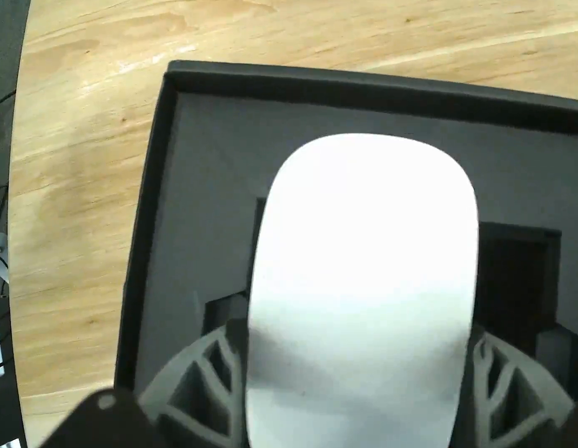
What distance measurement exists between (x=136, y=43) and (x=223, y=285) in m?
0.28

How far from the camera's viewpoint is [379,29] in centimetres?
31.5

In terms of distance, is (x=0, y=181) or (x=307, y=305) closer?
(x=307, y=305)

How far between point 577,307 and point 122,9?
0.40m

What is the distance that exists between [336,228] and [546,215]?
0.330 feet

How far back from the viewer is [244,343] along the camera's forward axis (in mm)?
102

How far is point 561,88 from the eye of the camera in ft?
0.94

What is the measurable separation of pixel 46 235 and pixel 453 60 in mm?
359

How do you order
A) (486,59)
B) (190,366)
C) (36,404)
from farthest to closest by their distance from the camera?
(36,404) > (486,59) > (190,366)

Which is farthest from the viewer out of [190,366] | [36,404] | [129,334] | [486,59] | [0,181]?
[0,181]

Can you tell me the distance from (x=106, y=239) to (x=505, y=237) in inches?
11.44

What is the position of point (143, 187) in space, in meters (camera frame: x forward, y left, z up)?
(0.164, 0.057, 0.014)

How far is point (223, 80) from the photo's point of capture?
164mm

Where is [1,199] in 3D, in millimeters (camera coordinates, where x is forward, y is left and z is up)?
(1193, 855, 70)

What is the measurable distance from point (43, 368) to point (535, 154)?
37.6 centimetres

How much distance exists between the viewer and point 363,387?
0.10 m

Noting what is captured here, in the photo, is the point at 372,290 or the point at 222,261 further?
the point at 222,261

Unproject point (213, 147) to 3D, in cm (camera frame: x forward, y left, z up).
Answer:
(16.9, 3.2, 3.2)

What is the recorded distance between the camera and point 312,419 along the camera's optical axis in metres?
0.10

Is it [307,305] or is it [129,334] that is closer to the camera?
[307,305]

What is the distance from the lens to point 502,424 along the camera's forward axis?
0.08 metres

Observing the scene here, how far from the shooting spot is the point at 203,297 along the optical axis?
16.3 cm

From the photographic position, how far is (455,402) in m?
0.10
